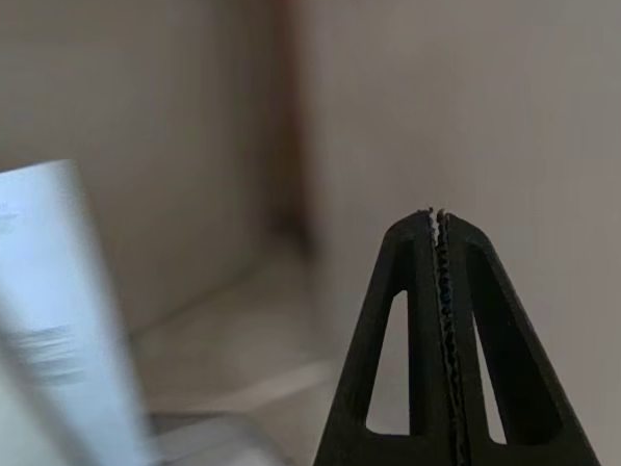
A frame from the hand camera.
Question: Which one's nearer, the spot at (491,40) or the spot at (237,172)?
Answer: spot at (491,40)

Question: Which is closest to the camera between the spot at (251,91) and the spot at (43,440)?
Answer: spot at (43,440)

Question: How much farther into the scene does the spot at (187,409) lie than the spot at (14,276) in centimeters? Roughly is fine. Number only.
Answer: 81

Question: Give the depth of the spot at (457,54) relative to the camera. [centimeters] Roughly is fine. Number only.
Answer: 51

